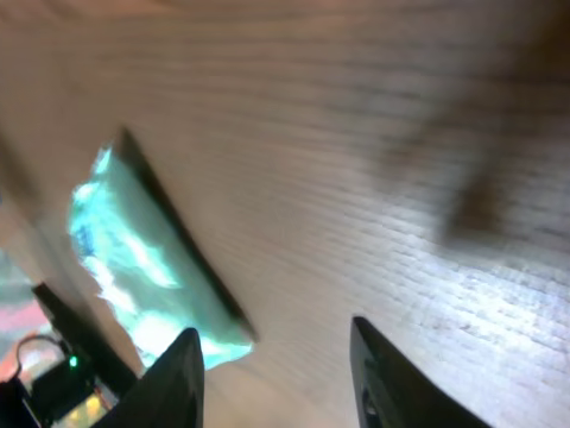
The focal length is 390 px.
Input: Depth reading at the point at (491, 140), in cm? Roughly is fine.
Output: approximately 8 cm
Input: What's the distance between the point at (511, 397) and the point at (181, 46), in cm? Roughly is fine.
Output: approximately 15 cm
Input: Compute the depth of the point at (248, 284) in camera coordinates. Measure in cm. Roughly is fine.
Output: approximately 17 cm
Input: What's the length of the vector from the point at (293, 77) to the point at (248, 284), in cm? Roughly is fine.
Output: approximately 10 cm
Input: Roughly how far is the point at (406, 100) from the point at (495, 291) in the actual scene, in cm? Roughly is fine.
Output: approximately 5 cm
Input: I need to know which is nearer the camera, the point at (495, 291) or the point at (181, 46).
Output: the point at (495, 291)
